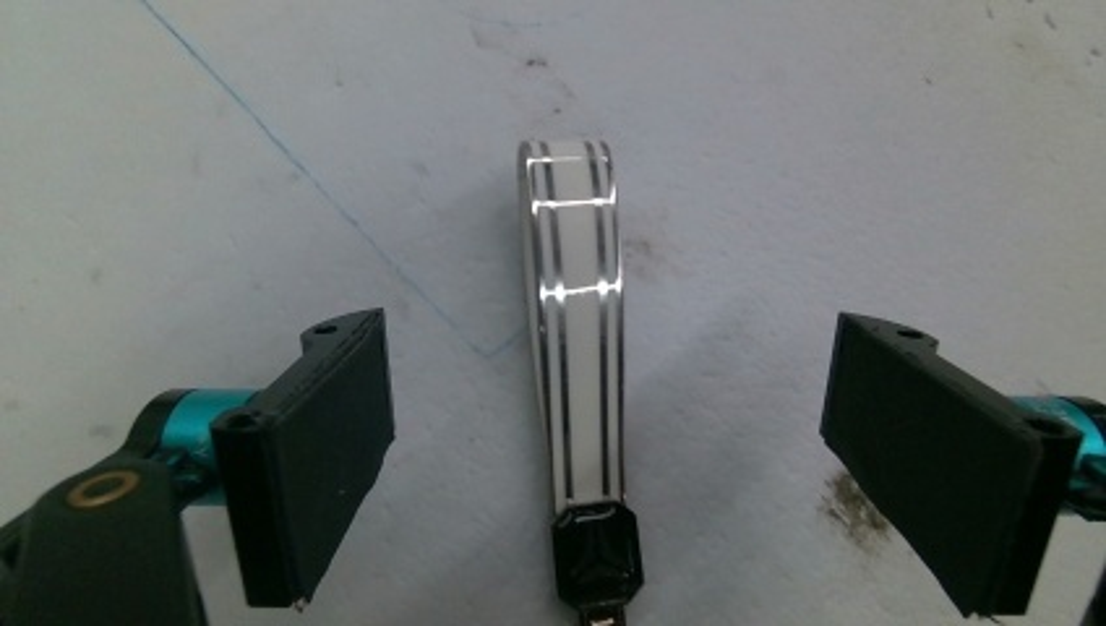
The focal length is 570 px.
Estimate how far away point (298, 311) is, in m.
0.116
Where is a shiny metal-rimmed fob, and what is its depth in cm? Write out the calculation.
Position in the image: (567, 176)
Edges: (538, 385), (621, 380)
Size in the image = sqrt((621 - 538)**2 + (385 - 380)**2) = 83 px
True size ~ 1.6 cm
Distance = focal length * true size / size in the image = 570 * 1.6 / 83 = 11.0 cm
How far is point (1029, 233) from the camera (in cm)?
15.0
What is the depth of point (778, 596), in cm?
11.5
